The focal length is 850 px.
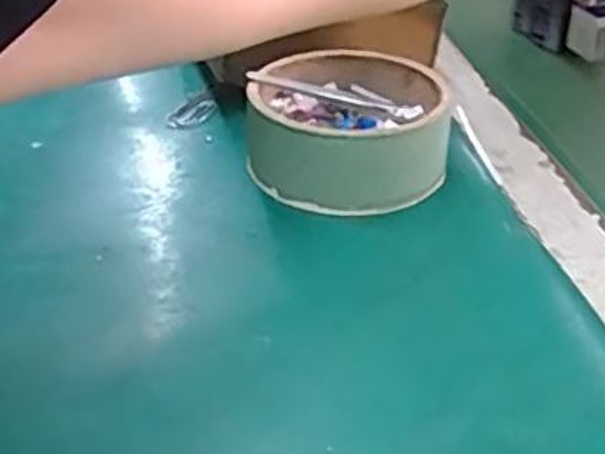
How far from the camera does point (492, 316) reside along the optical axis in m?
0.401

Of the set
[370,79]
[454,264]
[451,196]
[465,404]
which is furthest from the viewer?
[370,79]

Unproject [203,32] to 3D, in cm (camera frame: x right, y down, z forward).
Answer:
(-4.8, -9.4, 41.0)

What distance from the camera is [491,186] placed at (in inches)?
20.00

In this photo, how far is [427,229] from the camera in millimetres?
478

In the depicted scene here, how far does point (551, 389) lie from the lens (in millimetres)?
356

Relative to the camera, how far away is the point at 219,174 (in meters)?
0.549

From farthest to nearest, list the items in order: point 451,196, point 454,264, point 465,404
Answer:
point 451,196, point 454,264, point 465,404

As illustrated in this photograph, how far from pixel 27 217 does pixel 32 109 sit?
0.369 feet

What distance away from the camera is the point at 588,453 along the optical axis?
0.328 m

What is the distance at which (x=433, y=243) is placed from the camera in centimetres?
46.4

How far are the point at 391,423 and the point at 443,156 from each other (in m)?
0.223

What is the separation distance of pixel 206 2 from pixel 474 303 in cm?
19.5

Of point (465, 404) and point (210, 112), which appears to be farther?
point (210, 112)

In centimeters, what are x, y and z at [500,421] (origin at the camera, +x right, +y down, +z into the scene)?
(8.2, 8.1, 34.9)

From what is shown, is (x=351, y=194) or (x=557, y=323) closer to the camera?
(x=557, y=323)

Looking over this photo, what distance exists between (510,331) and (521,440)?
63 millimetres

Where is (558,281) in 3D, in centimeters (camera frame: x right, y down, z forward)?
(12.8, 2.7, 41.9)

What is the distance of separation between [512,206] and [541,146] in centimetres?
8.5

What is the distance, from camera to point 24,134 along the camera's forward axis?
56.5 centimetres

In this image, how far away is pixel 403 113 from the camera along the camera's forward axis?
529 millimetres

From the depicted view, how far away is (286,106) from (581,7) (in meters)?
0.268
